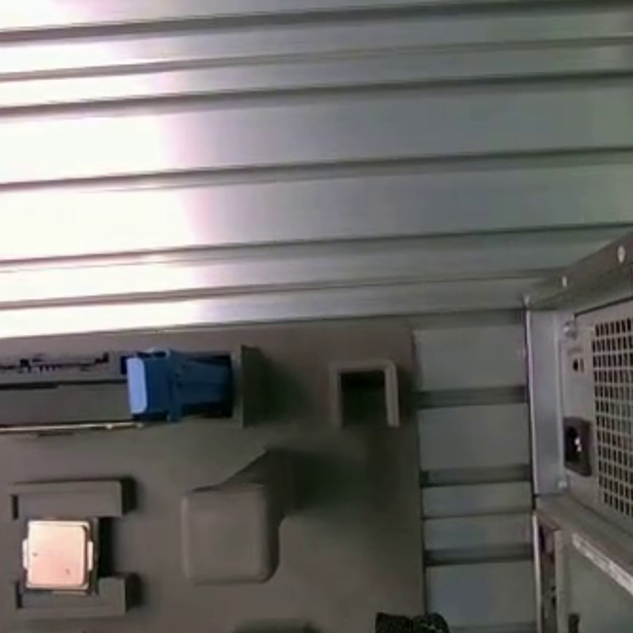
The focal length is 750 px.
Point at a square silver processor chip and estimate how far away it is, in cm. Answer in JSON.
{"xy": [57, 548], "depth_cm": 35.6}
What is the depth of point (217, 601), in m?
0.37
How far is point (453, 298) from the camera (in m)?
0.38
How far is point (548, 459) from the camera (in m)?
0.36
